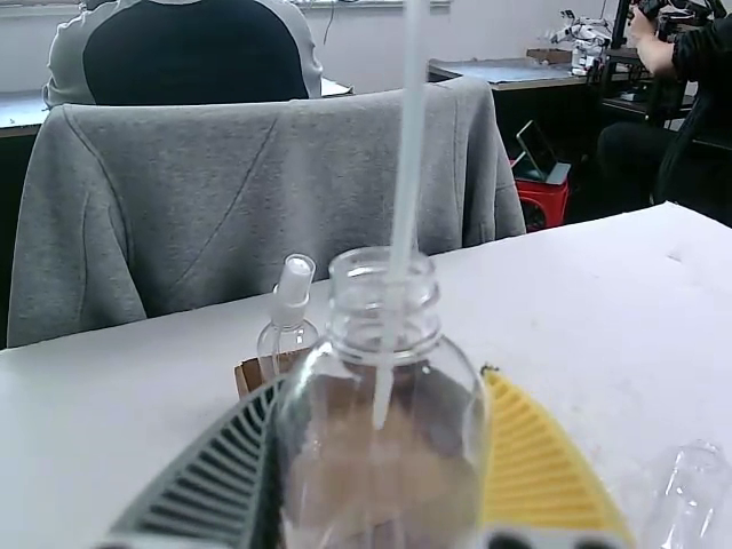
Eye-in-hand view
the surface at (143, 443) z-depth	40.7 cm
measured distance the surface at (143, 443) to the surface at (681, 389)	44.3 cm
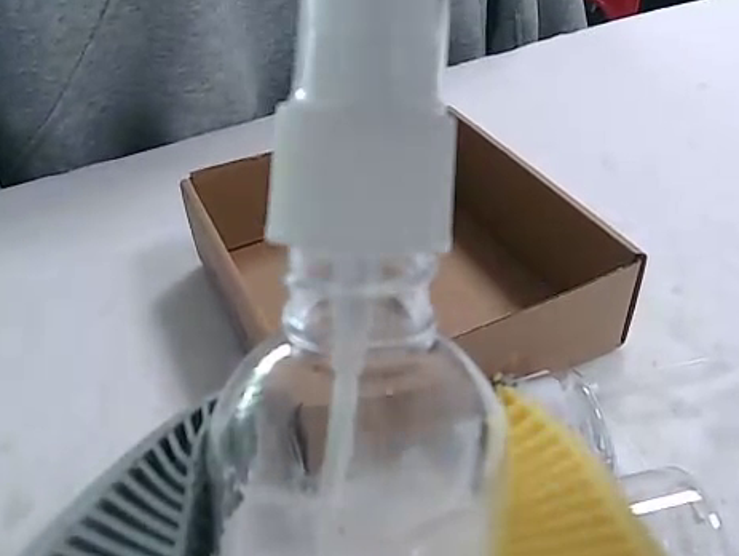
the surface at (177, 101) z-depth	52.6 cm
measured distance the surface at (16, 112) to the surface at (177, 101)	11.1 cm
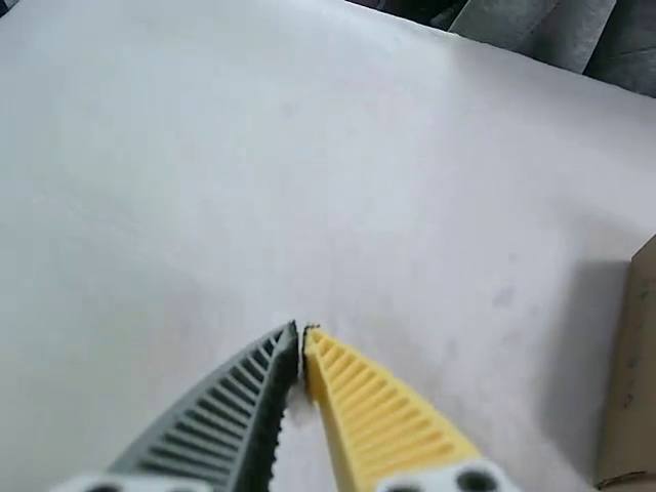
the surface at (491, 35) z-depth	40.4 cm
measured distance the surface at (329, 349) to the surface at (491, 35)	38.2 cm
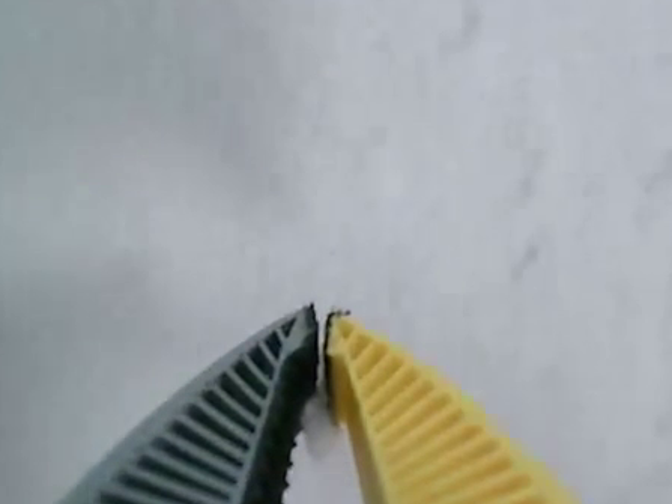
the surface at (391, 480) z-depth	9.4 cm
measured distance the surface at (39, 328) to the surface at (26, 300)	0.8 cm
